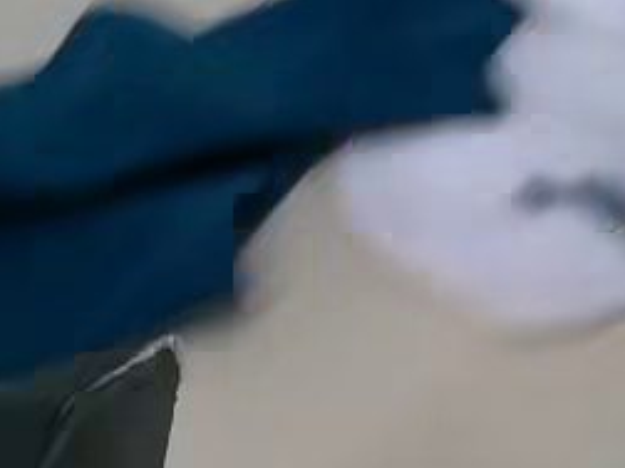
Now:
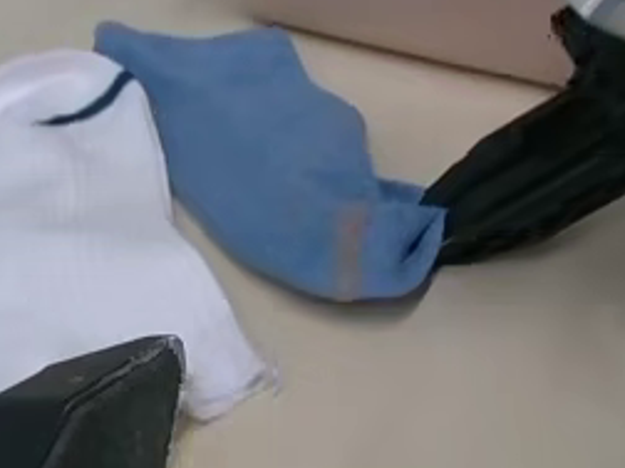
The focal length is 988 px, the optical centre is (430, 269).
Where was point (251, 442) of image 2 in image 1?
out of view
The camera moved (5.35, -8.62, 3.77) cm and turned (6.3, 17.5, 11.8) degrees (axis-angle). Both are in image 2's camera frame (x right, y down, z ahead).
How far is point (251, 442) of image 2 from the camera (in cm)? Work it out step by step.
In image 1: out of view, so can't triangulate
Depth by eye ≈ 24.9 cm
